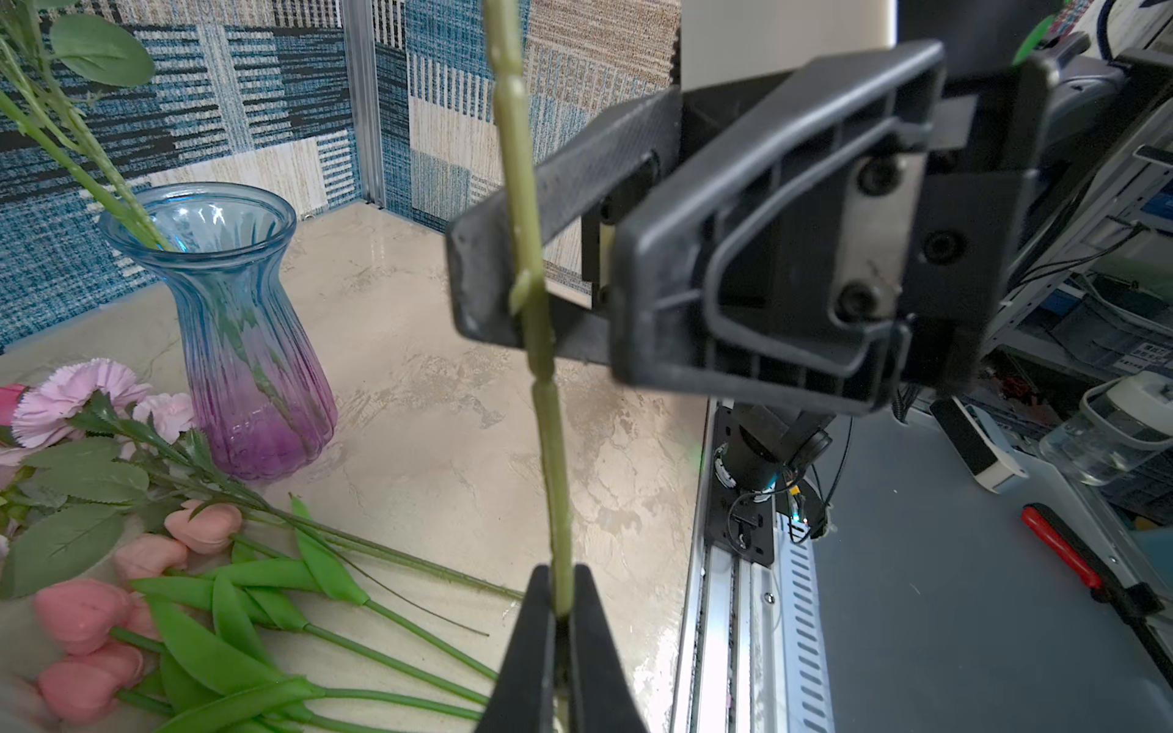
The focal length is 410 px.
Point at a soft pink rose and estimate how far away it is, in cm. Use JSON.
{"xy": [205, 532], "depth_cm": 30.8}
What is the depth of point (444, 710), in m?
0.286
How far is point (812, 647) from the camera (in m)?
0.373
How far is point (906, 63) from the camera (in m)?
0.075
